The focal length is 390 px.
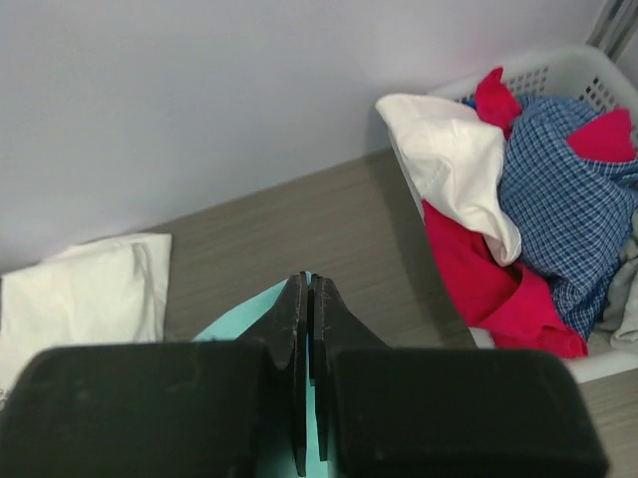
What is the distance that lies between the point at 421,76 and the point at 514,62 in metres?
0.117

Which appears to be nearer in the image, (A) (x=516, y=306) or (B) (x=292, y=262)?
(A) (x=516, y=306)

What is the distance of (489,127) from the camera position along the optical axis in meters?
0.404

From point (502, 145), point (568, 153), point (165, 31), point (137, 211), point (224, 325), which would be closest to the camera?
point (224, 325)

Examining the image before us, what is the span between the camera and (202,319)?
1.842ft

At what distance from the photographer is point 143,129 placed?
441 mm

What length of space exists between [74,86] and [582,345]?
21.23 inches

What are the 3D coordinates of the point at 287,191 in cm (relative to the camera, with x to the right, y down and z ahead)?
(-5.1, -7.2, 60.4)

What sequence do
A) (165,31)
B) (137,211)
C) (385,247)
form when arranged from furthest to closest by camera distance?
(137,211)
(385,247)
(165,31)

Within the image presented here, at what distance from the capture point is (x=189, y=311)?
57.0 centimetres

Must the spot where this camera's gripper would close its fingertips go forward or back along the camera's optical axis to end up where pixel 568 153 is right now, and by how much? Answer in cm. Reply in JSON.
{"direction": "forward", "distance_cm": 16.7}

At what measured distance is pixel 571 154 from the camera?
31.5 centimetres

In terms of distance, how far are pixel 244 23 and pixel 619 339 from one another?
444mm

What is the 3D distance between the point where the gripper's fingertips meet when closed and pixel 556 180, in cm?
27.7

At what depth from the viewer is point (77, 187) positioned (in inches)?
19.82

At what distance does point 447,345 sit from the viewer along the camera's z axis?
1.574ft

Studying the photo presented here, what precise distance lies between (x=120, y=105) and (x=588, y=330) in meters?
0.529

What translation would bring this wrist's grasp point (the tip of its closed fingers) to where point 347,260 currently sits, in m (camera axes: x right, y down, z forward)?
(0.040, 0.012, 0.396)

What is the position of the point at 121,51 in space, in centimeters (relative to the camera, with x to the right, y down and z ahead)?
(-18.0, -17.0, 34.9)

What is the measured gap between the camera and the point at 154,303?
566 millimetres

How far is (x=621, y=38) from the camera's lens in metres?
0.438

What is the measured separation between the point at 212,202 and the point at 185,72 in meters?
0.255

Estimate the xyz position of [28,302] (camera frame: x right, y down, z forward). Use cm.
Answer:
(-43.6, 9.5, 57.7)

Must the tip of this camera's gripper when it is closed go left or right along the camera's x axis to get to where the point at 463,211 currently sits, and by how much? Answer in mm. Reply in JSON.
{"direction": "right", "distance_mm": 137}

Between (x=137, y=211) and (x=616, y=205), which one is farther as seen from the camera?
(x=137, y=211)
